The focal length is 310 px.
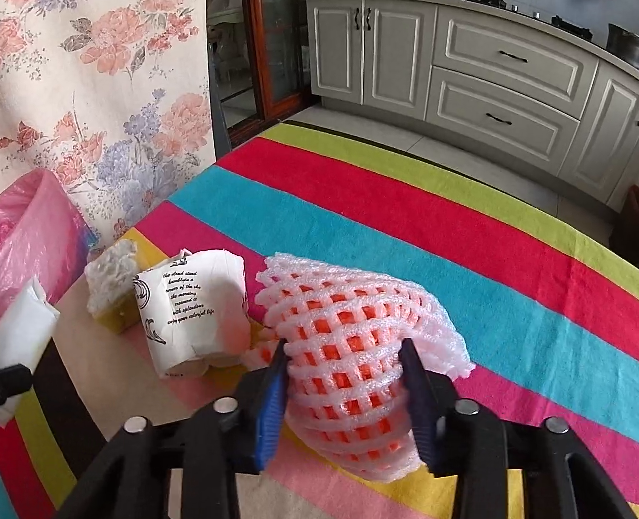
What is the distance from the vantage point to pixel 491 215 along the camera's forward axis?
0.233m

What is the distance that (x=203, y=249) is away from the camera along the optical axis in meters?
0.232

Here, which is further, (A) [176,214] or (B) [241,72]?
(B) [241,72]

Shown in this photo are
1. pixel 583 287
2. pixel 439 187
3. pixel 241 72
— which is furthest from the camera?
pixel 241 72

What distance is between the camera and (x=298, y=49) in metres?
1.726

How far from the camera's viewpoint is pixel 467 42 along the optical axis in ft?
3.273

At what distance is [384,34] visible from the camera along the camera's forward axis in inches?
47.58

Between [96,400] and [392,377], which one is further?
[96,400]

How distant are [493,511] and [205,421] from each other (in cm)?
7.2

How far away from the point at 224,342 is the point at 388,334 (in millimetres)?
76

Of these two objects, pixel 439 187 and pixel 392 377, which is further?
pixel 439 187

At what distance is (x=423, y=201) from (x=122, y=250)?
245 millimetres

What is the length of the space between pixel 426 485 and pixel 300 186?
0.805 ft

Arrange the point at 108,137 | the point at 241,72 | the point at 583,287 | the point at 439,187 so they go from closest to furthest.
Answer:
the point at 583,287, the point at 439,187, the point at 108,137, the point at 241,72

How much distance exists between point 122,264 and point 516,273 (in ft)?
0.937

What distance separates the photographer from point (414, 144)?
1.464 meters

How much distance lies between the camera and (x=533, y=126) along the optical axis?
104.9 cm

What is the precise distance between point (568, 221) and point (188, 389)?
1552 mm

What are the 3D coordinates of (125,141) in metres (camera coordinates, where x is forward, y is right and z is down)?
(0.420, -0.332, -0.201)

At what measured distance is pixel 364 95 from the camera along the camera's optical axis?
5.084ft

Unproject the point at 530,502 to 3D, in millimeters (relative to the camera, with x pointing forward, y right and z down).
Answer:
(43, 50, 59)

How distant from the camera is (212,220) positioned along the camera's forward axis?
9.98 inches

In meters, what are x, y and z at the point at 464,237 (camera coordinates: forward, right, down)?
(0.218, 0.110, -0.018)
